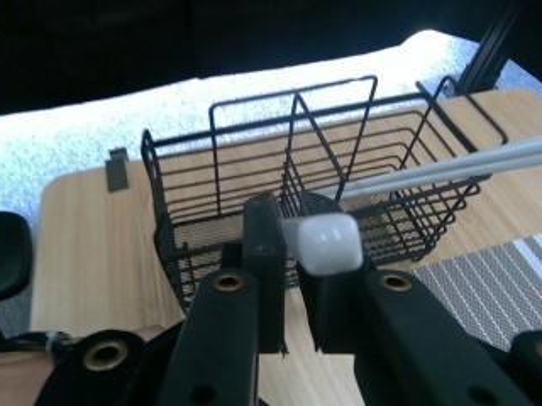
depth at the long white stick located at (492,156):
0.21 meters
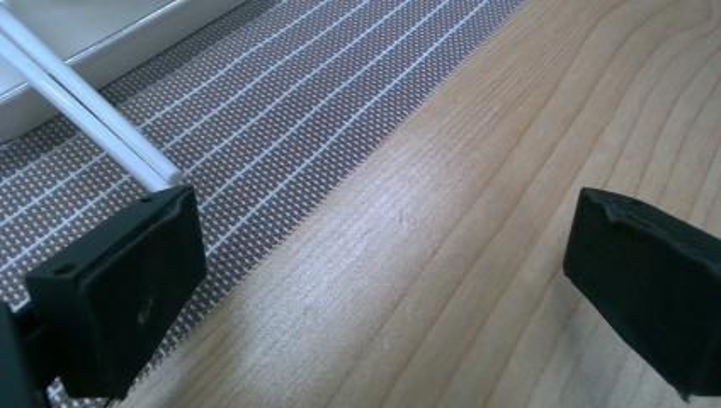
depth at the chopsticks located at (90,109):
0.10 meters
